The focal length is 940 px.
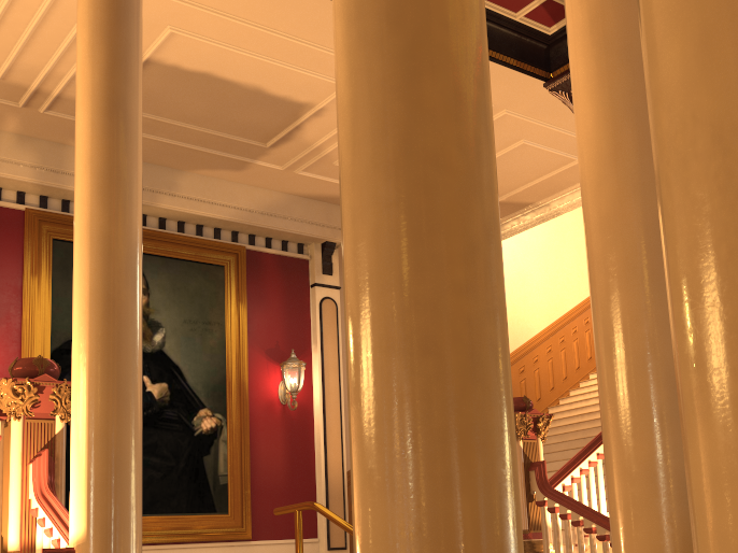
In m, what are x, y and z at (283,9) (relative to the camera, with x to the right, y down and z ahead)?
(-0.70, -2.12, 7.85)

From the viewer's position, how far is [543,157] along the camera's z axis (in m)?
10.8

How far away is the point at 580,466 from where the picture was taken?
8.56 metres

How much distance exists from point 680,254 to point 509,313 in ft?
42.3

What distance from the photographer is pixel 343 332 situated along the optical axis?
39.9 feet

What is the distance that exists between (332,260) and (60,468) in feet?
21.5

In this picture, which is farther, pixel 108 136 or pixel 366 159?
pixel 108 136

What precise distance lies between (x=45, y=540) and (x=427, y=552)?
4219 millimetres

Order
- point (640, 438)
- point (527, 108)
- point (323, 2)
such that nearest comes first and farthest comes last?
point (640, 438), point (323, 2), point (527, 108)

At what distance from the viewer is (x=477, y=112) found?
6.68 feet

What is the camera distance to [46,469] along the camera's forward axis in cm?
552

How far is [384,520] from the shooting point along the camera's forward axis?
1.77 meters

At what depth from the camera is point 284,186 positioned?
11.2m

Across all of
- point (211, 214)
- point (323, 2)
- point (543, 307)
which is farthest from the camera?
point (543, 307)

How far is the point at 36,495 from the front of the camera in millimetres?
5453

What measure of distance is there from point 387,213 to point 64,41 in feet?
22.8

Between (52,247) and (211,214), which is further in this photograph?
(211,214)

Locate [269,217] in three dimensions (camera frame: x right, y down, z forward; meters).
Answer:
(-1.16, -0.67, 11.22)

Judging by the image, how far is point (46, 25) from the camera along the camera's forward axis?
7913mm

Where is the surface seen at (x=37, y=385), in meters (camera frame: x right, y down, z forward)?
(-2.01, 0.67, 5.74)

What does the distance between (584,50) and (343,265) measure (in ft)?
3.58

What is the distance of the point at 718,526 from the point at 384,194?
3.29 feet

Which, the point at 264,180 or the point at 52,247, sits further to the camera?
the point at 264,180
